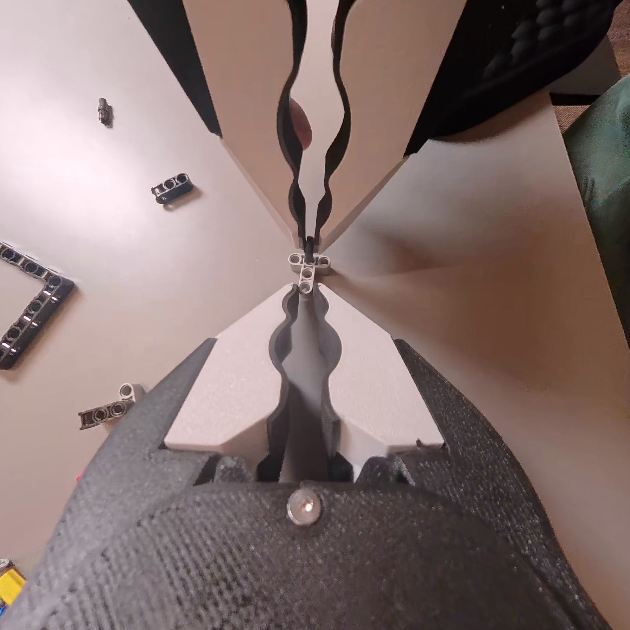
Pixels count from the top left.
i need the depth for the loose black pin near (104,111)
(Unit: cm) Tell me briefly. Looks like 17.5 cm.
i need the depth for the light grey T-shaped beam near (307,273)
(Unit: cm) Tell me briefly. Looks like 15.7 cm.
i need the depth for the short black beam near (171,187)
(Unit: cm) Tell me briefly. Looks like 16.7 cm.
